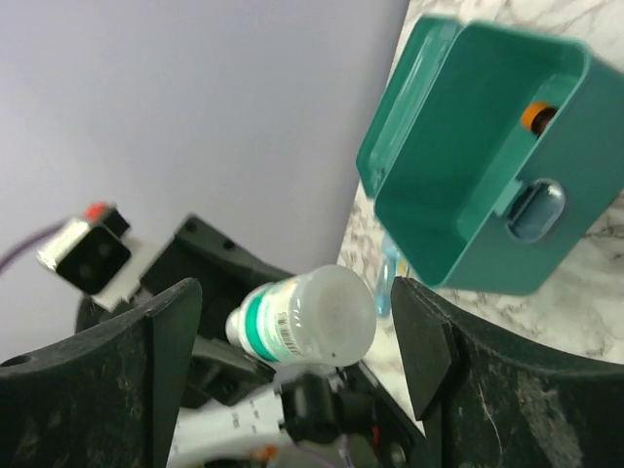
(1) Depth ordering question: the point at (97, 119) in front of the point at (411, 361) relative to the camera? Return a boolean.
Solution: false
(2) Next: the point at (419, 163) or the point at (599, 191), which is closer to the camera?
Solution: Going with the point at (599, 191).
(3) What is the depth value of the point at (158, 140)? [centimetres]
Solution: Estimated at 63.5 cm.
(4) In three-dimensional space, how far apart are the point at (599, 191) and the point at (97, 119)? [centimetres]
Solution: My estimate is 65.6 cm.
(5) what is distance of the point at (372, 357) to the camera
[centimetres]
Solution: 61.4 cm from the camera.
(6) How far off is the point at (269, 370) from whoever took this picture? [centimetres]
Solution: I'd say 19.6 cm.
